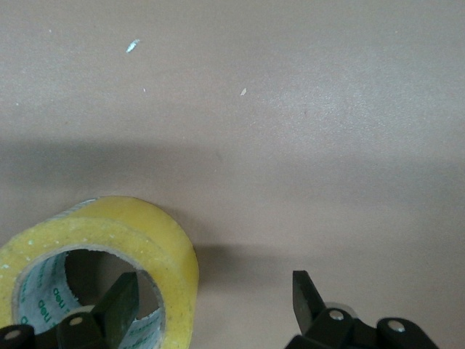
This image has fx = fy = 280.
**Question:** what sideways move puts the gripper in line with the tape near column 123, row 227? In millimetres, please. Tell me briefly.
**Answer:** Just about 43 millimeters to the left.

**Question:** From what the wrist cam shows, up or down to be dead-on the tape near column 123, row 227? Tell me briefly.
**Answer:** Move the hand up.

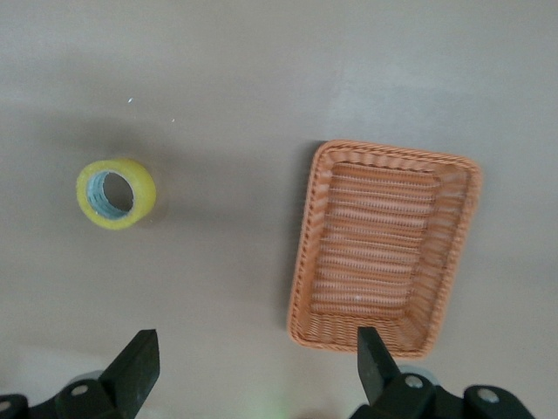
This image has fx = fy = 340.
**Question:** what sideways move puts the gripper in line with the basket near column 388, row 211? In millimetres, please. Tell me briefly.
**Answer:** Just about 189 millimeters to the right.

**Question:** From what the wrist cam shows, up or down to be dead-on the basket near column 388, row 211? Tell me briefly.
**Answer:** Move the hand up.

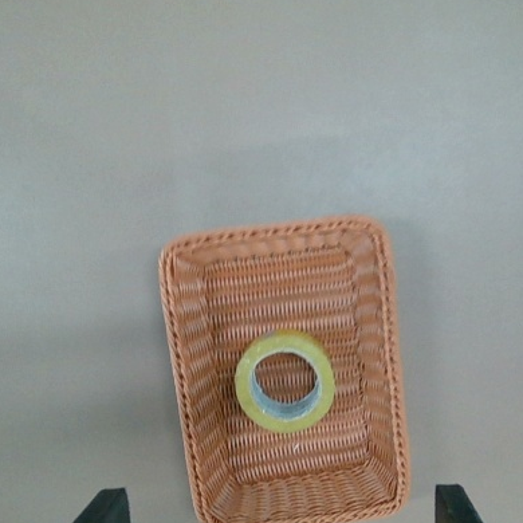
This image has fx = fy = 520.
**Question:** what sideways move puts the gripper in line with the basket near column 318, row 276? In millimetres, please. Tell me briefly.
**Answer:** Just about 16 millimeters to the right.

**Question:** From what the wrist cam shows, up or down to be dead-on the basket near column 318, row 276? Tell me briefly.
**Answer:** Move the hand up.

